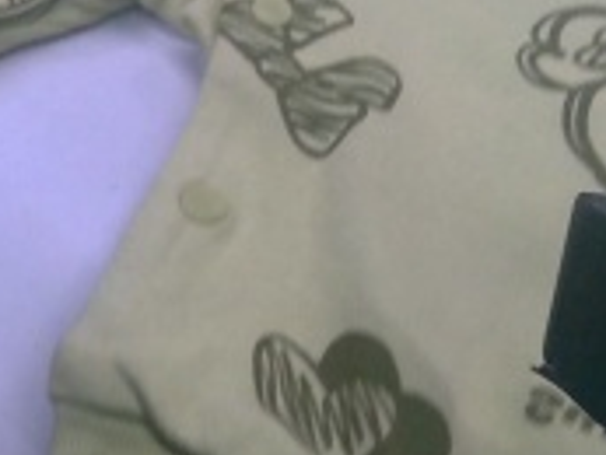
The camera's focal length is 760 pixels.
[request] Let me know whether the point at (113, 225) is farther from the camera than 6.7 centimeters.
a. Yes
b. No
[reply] a
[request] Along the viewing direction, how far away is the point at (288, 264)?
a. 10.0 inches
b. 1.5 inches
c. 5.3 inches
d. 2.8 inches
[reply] c
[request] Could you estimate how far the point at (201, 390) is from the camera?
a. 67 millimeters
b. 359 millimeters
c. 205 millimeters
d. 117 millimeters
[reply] d
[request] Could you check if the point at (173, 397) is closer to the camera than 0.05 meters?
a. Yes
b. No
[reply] b
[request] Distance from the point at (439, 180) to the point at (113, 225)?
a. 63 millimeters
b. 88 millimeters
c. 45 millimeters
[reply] a
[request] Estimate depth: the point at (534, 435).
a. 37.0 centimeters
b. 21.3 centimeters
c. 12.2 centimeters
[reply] c
